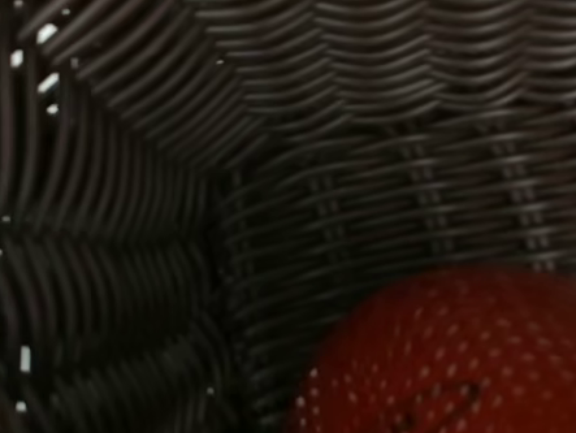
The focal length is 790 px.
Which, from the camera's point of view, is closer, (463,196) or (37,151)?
(37,151)

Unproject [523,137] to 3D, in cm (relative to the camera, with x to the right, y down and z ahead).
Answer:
(5.6, -1.9, 19.3)

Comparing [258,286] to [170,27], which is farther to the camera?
[258,286]

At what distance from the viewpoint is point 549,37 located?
173 mm

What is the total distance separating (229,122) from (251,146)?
0.011 meters

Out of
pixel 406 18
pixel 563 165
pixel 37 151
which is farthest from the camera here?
pixel 563 165

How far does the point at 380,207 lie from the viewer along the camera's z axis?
19.6cm

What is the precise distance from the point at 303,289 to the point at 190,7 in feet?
0.263

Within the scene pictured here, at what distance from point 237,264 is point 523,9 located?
0.086 m

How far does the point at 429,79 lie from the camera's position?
184 millimetres

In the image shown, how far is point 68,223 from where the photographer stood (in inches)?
5.39

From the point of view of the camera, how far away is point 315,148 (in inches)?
7.73

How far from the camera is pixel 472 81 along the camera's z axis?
0.183 meters

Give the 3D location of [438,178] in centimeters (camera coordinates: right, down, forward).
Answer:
(3.7, -0.9, 19.5)

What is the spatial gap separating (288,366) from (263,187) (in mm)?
45

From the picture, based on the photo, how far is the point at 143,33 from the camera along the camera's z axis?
0.451 ft

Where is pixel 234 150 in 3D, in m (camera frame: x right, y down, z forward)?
(-0.013, -0.016, 0.195)

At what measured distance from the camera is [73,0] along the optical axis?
4.84 inches

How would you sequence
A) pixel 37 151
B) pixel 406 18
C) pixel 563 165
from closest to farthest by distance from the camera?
pixel 37 151 < pixel 406 18 < pixel 563 165

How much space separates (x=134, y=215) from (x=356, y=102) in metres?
0.063

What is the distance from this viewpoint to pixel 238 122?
19.1 cm

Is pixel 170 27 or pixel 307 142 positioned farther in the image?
pixel 307 142

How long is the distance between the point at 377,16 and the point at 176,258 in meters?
0.069
